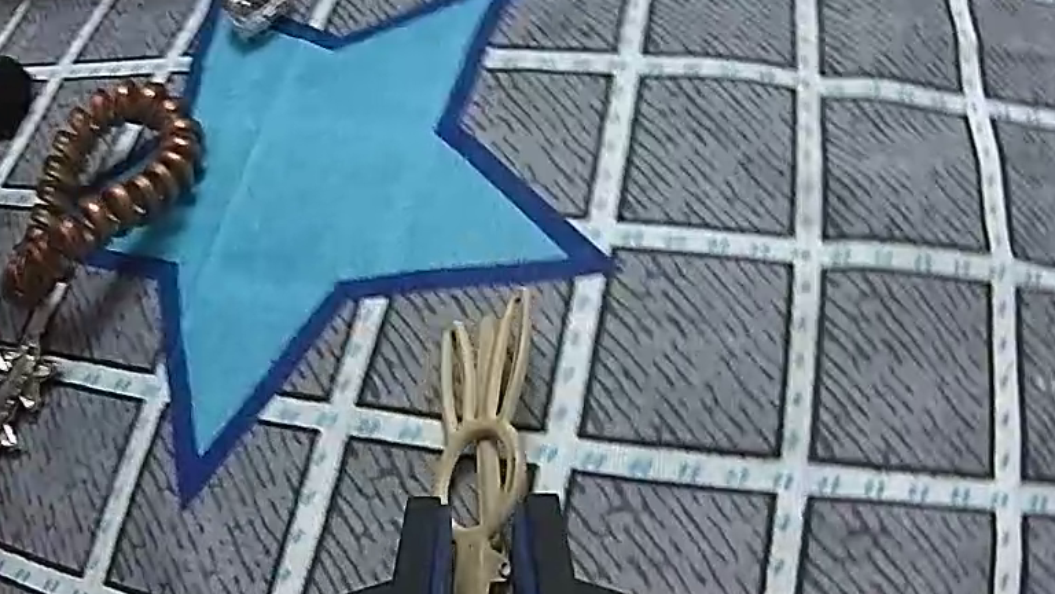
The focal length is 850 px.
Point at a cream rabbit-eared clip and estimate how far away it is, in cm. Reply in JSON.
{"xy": [484, 362], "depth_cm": 14.7}
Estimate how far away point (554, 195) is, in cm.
16.3
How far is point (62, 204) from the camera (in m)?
0.167
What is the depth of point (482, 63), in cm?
18.3
